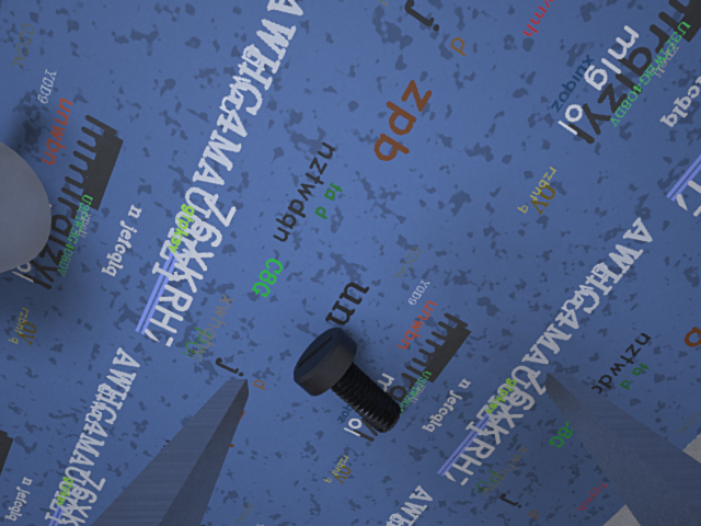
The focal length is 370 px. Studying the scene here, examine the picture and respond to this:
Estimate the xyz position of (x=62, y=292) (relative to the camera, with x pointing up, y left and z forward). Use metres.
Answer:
(-0.017, 0.167, 0.214)

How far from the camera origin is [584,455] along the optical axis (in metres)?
0.248

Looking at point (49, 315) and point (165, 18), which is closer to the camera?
point (165, 18)

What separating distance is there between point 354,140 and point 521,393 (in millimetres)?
186

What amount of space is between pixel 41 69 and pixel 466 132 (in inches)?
8.28

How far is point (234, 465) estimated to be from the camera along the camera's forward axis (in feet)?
0.825

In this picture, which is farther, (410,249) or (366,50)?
(410,249)

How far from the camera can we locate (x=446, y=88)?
0.181m

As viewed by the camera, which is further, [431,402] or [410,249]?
[431,402]

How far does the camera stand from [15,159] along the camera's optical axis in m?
0.187

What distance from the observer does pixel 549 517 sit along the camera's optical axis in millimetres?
265

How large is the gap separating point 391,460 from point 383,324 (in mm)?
102

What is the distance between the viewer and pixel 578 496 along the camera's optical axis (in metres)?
0.259

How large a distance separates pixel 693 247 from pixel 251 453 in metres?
0.294

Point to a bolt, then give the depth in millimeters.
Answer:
(351,382), 201 millimeters

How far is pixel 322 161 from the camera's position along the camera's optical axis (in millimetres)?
191

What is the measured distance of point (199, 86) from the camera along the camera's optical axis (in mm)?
181

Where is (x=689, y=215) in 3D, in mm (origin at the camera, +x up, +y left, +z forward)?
(26, -183, 199)
